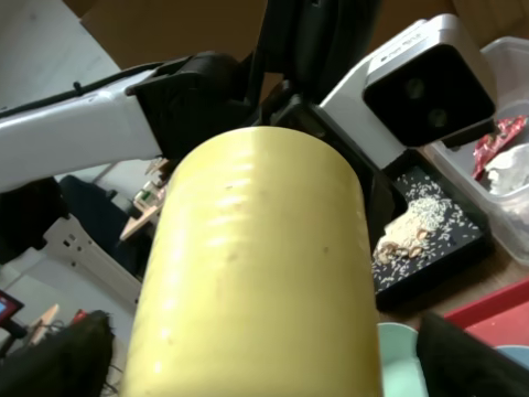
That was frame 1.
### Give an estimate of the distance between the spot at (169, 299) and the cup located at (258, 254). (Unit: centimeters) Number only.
2.3

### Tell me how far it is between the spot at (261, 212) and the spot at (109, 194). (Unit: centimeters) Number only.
242.0

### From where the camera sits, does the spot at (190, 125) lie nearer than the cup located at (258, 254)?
no

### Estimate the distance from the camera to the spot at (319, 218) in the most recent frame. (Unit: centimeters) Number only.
9.2

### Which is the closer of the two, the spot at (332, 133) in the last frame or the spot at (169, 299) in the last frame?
spot at (169, 299) in the last frame

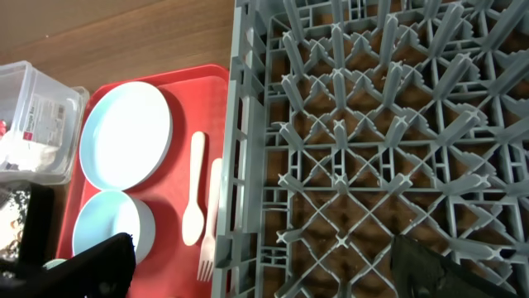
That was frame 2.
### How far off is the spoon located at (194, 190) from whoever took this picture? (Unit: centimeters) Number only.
36.9

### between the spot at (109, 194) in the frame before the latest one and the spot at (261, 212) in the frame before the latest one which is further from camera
spot at (109, 194) in the frame before the latest one

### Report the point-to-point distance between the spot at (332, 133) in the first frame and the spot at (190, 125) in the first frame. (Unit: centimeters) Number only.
12.0

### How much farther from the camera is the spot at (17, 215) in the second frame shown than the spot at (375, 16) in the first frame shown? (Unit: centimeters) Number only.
28.1

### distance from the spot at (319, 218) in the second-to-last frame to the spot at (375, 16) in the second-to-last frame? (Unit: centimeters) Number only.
16.9

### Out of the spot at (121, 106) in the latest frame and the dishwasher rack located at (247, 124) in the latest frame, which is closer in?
dishwasher rack located at (247, 124) in the latest frame

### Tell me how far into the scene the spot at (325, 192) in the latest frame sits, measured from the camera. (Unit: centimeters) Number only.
31.8

